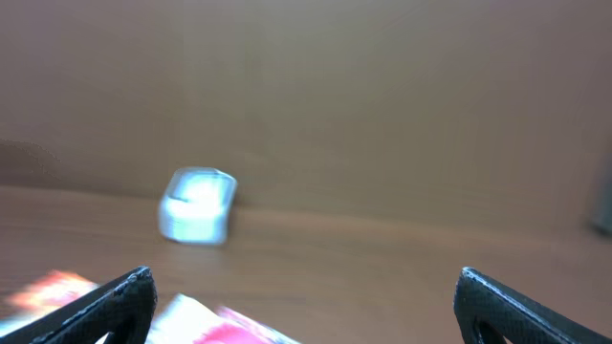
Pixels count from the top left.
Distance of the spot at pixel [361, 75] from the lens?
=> I'd estimate 562 mm.
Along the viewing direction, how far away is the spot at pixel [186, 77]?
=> Maybe 610 mm.
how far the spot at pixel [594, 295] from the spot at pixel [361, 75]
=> I'd say 473 mm.
